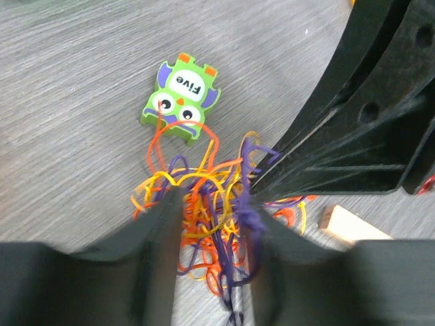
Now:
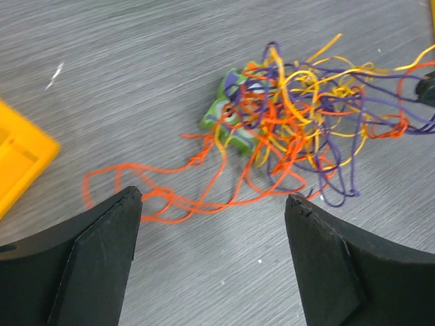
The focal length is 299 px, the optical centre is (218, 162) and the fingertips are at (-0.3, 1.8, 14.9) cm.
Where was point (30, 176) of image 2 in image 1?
out of view
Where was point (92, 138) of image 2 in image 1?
[29, 147]
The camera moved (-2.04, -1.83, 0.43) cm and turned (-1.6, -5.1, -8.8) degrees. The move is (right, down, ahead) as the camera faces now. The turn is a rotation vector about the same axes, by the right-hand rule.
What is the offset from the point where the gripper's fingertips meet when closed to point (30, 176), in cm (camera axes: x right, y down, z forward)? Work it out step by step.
In image 1: out of view, so can't triangulate
Depth ≈ 18.1 cm
Right of the camera = (x - centre x) × depth / focal length = (30 - 218) × 18.1 / 299 = -11.4 cm
Down from the camera = (y - centre y) × depth / focal length = (176 - 162) × 18.1 / 299 = 0.8 cm
Offset = (right, down, depth) - fingertips = (-11.4, 0.8, 18.1) - (-0.3, 1.8, 14.9) = (-11.1, -1.0, 3.2) cm
Between the fingers? no
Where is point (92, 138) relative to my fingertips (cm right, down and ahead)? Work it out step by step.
In image 1: (29, 147)
Lens distortion: small
Without the rotation = (29, 147) rotated by (1.6, 5.1, 8.8) degrees = (69, 114)
Parallax in y = 114 - 138 = -24 px
Pixels from centre = 114 - 162 = -48 px
Depth = (focal length × move down - pixels from centre × move ahead) / parallax = (299 × (-1.83) - (-48) × 0.43) / (-24) = (-547.17 - (-20.64)) / (-24) = -526.53 / (-24) = 21.9 cm
Right of the camera = (x - centre x) × depth / focal length = (92 - 218) × 21.9 / 299 = -9.2 cm
Down from the camera = (y - centre y) × depth / focal length = (138 - 162) × 21.9 / 299 = -1.8 cm
Offset = (right, down, depth) - fingertips = (-9.2, -1.8, 21.9) - (-0.3, 1.8, 14.9) = (-8.9, -3.6, 7.0) cm
Between the fingers? no
